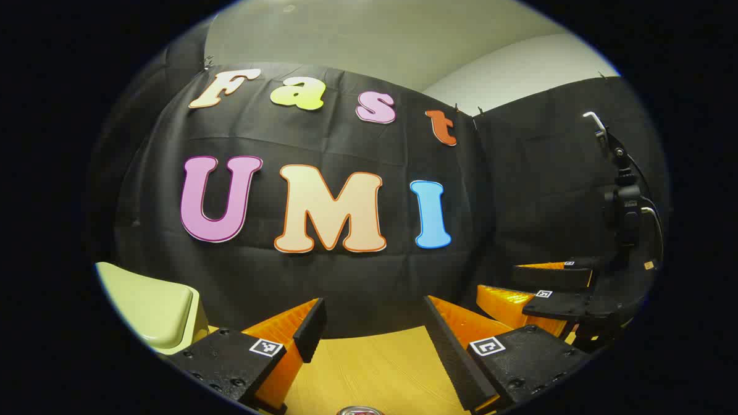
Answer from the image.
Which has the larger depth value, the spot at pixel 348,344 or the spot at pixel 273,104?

spot at pixel 273,104

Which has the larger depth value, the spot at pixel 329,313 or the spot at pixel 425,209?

spot at pixel 425,209

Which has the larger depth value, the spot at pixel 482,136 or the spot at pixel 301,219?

spot at pixel 482,136

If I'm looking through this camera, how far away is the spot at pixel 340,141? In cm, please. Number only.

66.0

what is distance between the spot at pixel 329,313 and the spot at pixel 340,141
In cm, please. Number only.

65.2

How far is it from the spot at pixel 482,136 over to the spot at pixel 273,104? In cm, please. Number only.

115.8

